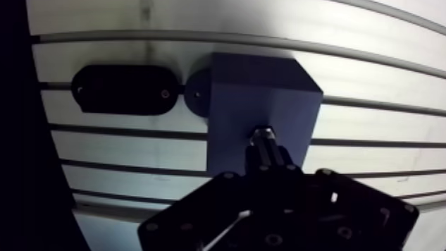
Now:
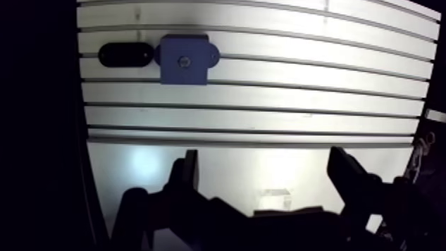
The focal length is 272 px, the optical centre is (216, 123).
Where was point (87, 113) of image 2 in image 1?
[68, 175]
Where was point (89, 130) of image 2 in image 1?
[76, 196]
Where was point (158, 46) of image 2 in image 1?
[192, 76]
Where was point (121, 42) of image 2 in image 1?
[114, 65]
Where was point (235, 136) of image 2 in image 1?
hidden
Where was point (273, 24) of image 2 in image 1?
[399, 48]
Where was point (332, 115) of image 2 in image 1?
[429, 176]
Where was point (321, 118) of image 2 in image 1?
[417, 180]
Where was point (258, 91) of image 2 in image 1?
[353, 153]
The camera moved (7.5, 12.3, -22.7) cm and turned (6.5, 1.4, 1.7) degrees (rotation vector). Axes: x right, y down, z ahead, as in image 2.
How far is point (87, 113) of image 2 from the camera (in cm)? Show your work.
Match in image 1: (68, 175)
Lens distortion: too large to triangulate
Depth ≈ 51.3 cm
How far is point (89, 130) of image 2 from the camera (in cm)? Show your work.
Match in image 1: (76, 196)
Lens distortion: too large to triangulate
Depth ≈ 52.8 cm
